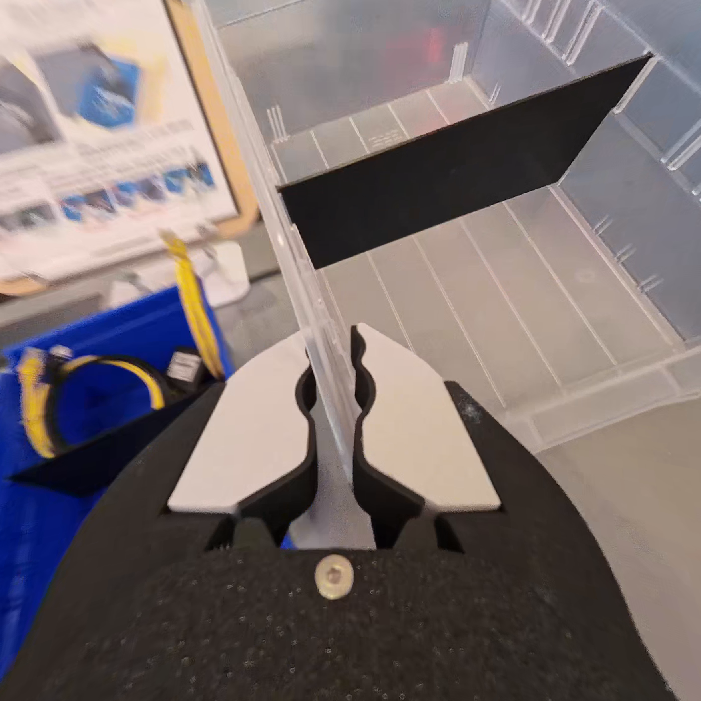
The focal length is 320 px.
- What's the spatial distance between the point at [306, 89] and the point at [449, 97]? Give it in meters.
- Approx. 0.118 m
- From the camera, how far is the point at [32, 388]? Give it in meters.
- Approx. 0.312 m
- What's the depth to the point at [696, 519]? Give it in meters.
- Approx. 0.261 m
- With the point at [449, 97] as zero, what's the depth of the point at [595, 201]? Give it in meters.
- Approx. -0.053 m
